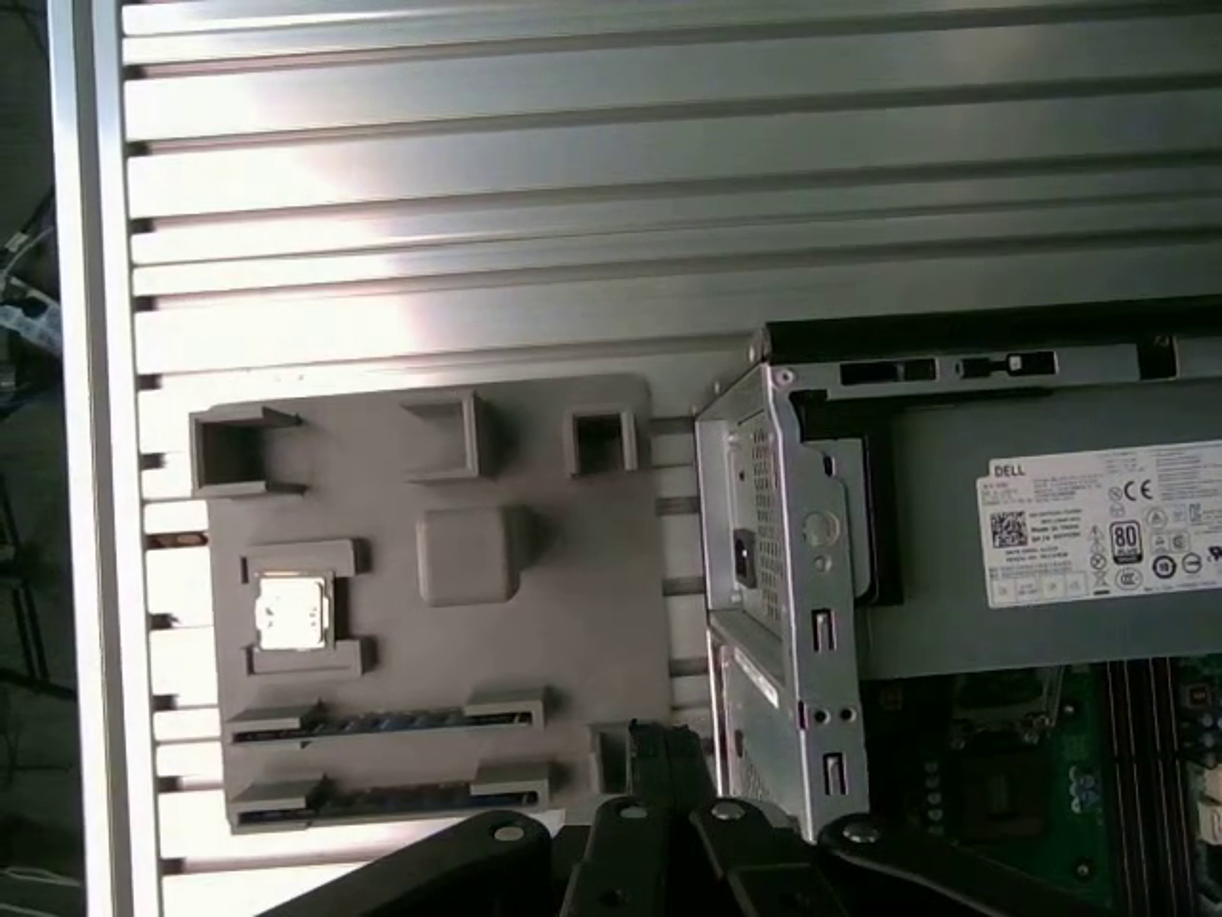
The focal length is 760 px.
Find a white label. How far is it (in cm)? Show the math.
Pixel: (1114, 524)
Edge pixels: (1097, 451), (1110, 597)
Span in the image = sqrt((1110 - 1097)^2 + (597 - 451)^2) = 147 px
True span ≈ 4.2 cm
Depth = focal length * true span / span in the image = 760 * 4.2 / 147 = 21.7 cm
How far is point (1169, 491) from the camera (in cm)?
21.7
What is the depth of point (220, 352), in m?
0.377
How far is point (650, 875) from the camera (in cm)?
9.1
